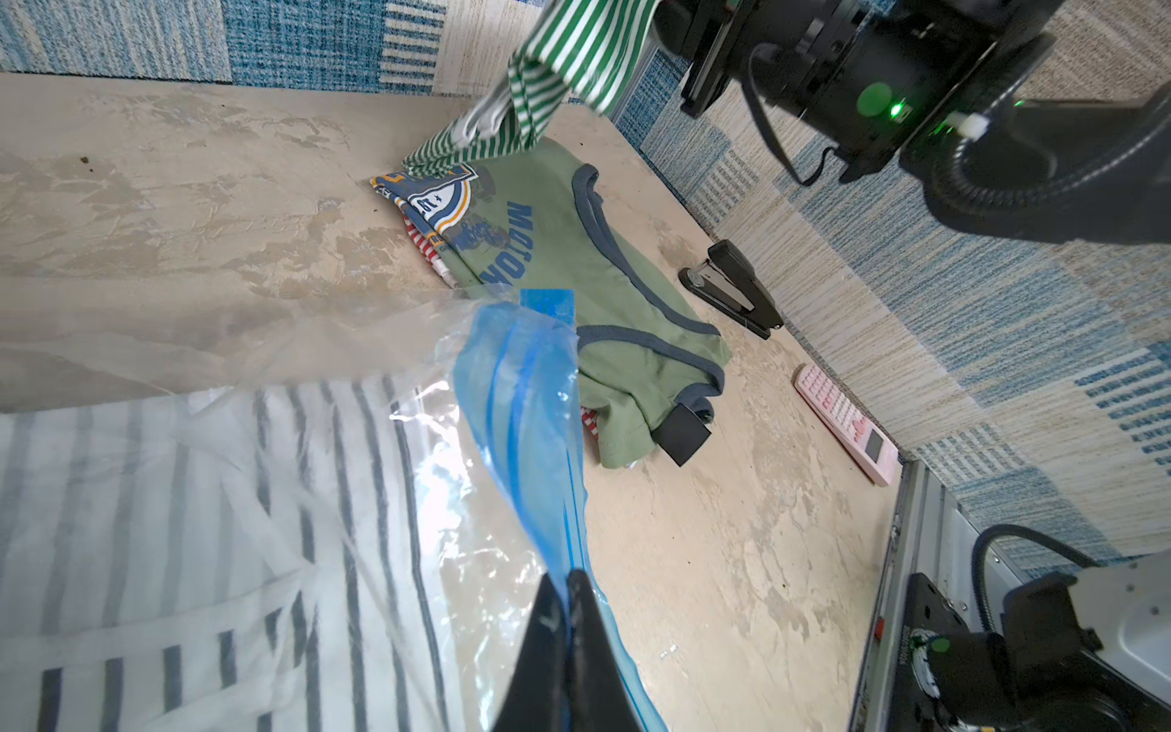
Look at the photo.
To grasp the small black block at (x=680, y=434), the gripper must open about 0.037m.
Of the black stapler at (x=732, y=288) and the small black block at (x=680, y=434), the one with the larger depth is the black stapler.
